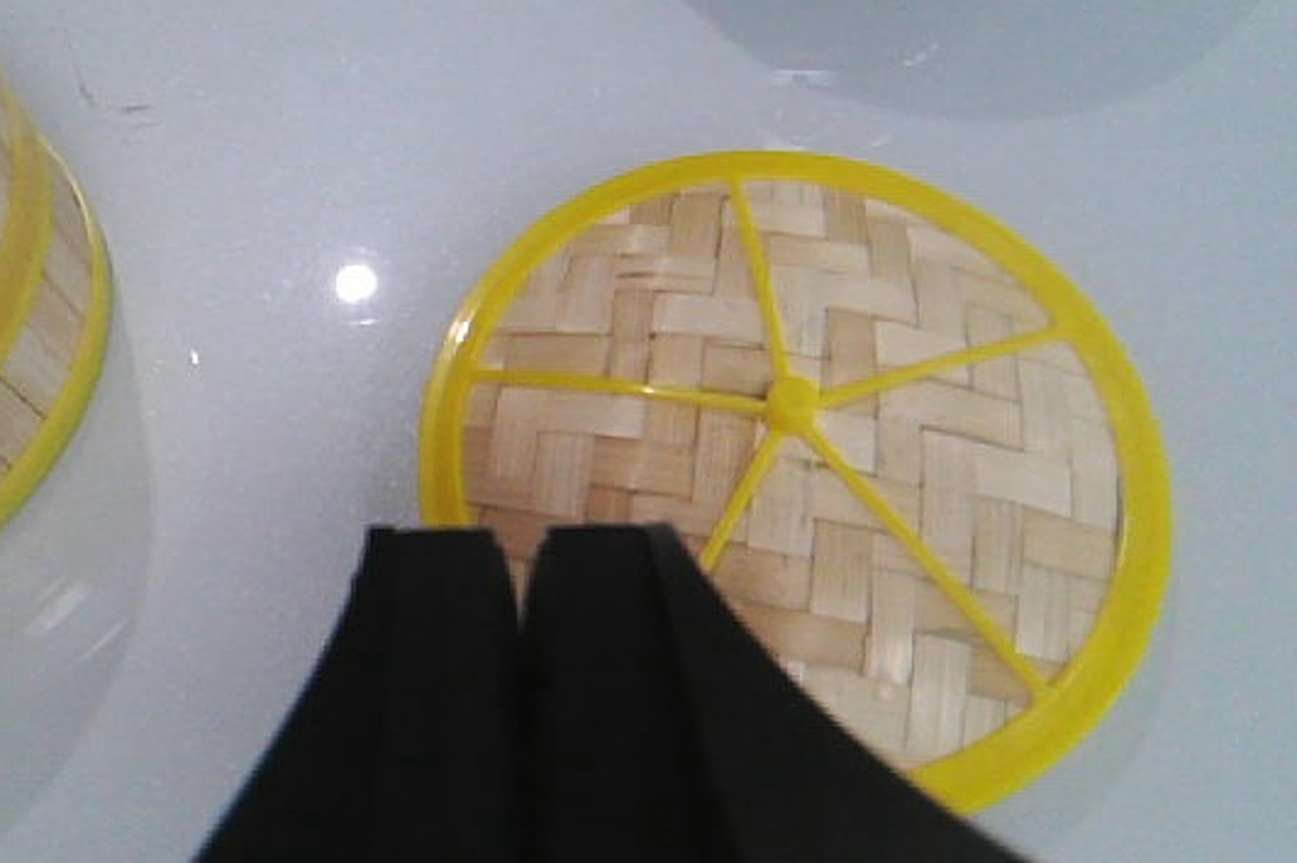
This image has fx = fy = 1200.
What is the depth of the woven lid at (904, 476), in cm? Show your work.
Physical size ≈ 21.6 cm
Edges: (498, 265), (1155, 607)
Size in the image = √((1155 − 498)² + (607 − 265)²) = 741 px
Distance from the camera = focal length × physical size / size in the image = 1200 × 21.6 / 741 = 35.0 cm
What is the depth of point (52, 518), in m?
0.387
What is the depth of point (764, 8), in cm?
47.4
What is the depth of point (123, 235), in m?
0.439
